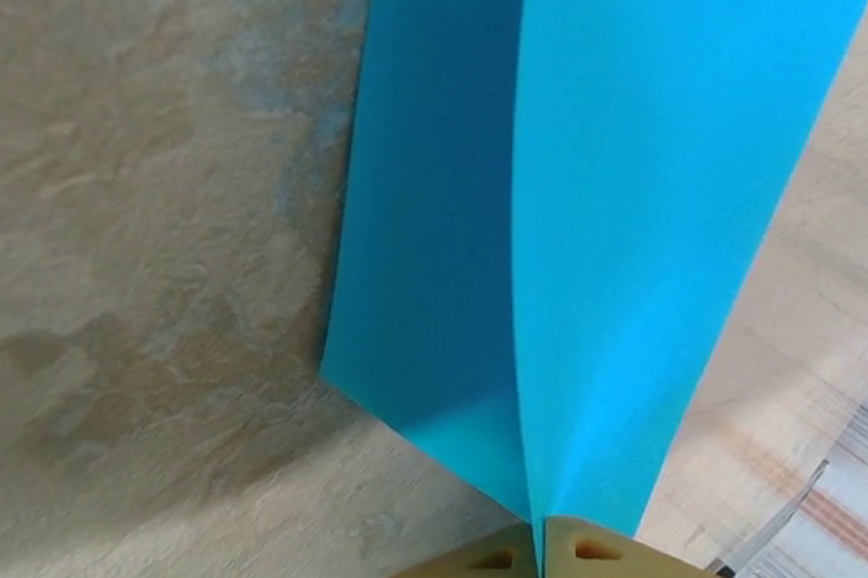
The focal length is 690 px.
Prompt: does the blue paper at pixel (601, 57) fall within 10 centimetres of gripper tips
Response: Yes.

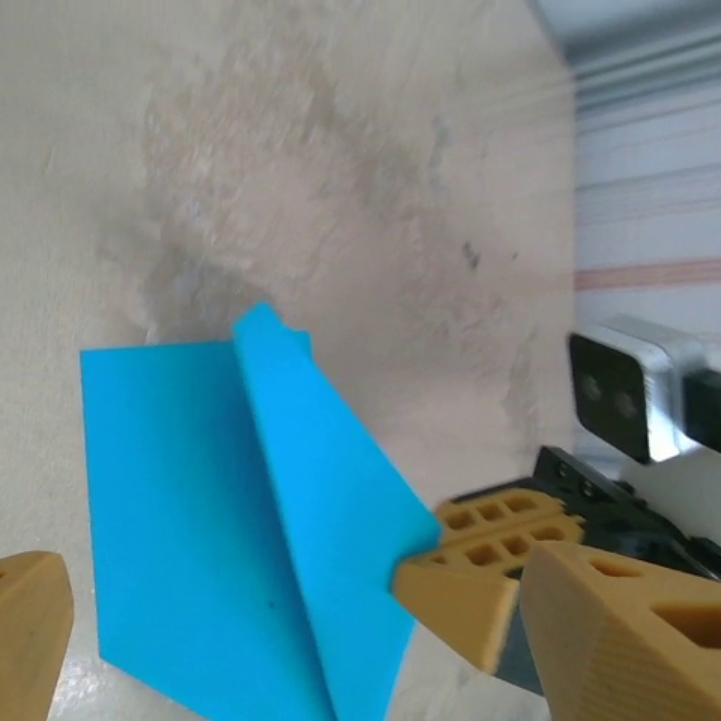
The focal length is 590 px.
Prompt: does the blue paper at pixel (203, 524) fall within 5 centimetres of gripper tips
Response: No.

